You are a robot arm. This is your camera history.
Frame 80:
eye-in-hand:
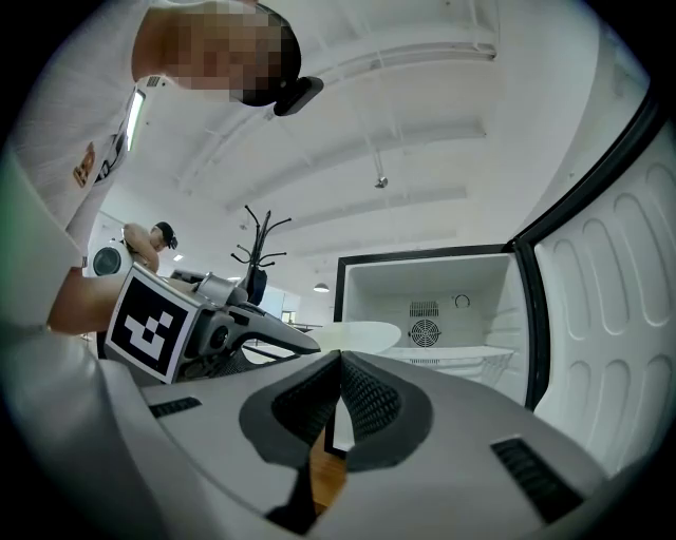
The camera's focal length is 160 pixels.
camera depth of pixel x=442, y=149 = 2.42m
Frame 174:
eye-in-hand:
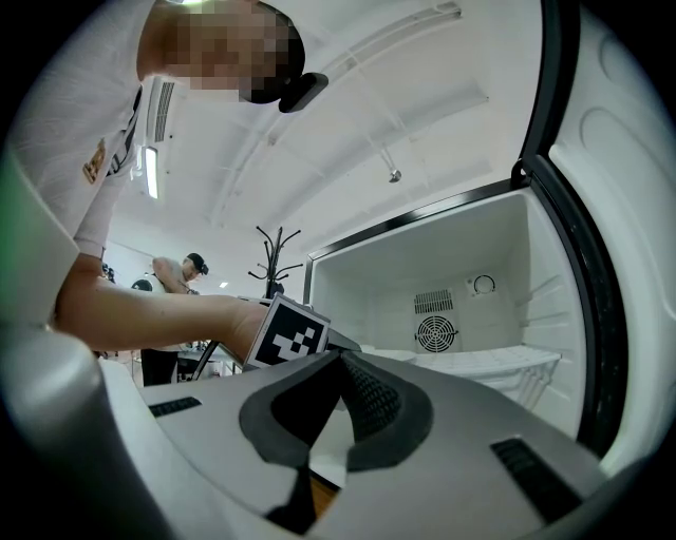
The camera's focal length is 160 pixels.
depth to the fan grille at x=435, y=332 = 0.38m
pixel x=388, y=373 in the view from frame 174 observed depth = 0.07m
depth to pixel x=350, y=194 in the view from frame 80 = 3.93m
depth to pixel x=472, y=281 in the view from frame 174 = 0.36m
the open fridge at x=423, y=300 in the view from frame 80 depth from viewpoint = 0.57m
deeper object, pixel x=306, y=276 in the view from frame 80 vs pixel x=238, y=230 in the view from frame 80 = pixel x=306, y=276 in the view from frame 80
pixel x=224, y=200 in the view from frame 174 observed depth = 3.45m
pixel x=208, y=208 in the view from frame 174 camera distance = 3.58m
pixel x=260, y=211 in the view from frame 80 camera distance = 4.53m
